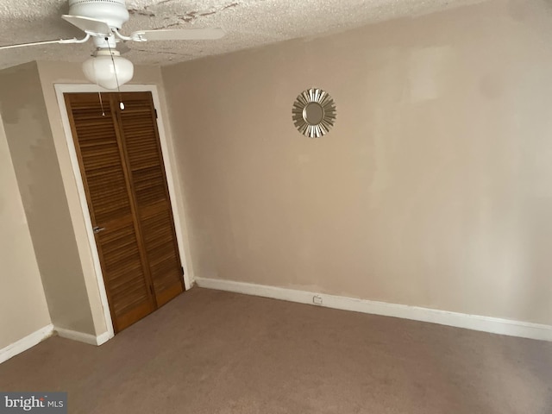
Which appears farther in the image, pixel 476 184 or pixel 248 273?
pixel 248 273

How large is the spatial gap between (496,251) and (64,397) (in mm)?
3108

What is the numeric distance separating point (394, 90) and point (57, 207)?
8.74 ft

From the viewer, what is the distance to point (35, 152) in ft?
10.0

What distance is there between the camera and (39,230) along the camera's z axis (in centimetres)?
330

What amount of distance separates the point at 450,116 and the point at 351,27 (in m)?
0.93

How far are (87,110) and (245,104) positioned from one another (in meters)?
1.25

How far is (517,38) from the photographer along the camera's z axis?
2510mm

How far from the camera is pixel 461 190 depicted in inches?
112

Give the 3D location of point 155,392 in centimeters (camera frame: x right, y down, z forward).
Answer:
(-80, 122, 269)

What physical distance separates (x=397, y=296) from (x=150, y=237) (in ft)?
7.32

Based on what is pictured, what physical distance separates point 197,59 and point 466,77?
2.22 metres

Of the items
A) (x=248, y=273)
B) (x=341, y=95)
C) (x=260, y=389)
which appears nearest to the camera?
(x=260, y=389)

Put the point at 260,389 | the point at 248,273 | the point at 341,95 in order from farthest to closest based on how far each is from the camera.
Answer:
the point at 248,273 > the point at 341,95 > the point at 260,389

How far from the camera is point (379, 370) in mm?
2684

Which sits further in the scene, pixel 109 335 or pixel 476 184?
pixel 109 335

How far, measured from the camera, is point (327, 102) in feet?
10.3

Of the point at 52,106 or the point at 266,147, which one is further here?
the point at 266,147

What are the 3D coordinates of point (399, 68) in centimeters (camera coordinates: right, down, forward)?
(87, -97, 286)

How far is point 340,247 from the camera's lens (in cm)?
340

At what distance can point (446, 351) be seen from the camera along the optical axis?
9.20 ft

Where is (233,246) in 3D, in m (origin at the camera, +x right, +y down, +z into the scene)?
(-0.41, 0.38, 3.94)

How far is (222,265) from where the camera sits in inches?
160
